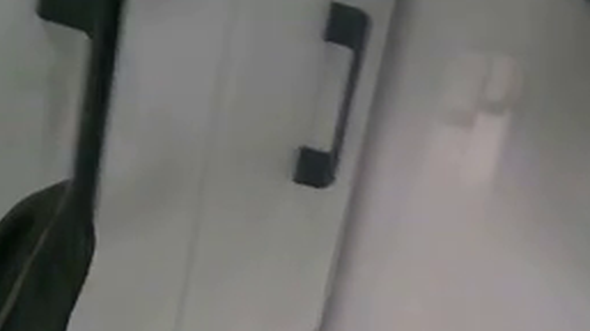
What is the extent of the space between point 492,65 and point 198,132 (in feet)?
1.182

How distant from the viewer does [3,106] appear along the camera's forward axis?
207 mm

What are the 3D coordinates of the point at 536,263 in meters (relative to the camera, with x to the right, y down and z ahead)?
(0.194, 0.078, 0.598)

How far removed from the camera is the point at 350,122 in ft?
1.507

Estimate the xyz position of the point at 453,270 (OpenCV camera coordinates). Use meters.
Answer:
(0.133, 0.088, 0.626)

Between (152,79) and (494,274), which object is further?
(494,274)

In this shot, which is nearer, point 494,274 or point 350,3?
point 350,3

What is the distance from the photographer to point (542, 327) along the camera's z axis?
0.599 m

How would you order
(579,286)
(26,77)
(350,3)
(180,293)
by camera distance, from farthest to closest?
(579,286) → (350,3) → (180,293) → (26,77)

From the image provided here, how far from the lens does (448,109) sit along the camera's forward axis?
61.7 cm

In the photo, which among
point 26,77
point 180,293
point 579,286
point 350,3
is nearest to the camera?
point 26,77

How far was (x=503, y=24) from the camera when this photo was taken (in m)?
0.596

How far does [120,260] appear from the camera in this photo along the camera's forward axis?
27.5cm

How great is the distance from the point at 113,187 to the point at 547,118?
1.372ft

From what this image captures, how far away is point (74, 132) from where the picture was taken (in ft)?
0.770

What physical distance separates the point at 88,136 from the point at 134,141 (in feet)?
0.105

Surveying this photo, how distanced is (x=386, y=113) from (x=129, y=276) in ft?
1.282

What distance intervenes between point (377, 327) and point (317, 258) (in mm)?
209

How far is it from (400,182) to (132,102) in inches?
16.05

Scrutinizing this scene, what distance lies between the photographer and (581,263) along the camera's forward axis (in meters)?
0.584

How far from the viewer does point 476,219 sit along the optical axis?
2.018 ft

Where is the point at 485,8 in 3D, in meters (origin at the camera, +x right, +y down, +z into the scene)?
(0.149, -0.121, 0.601)

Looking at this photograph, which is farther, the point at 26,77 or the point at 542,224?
the point at 542,224
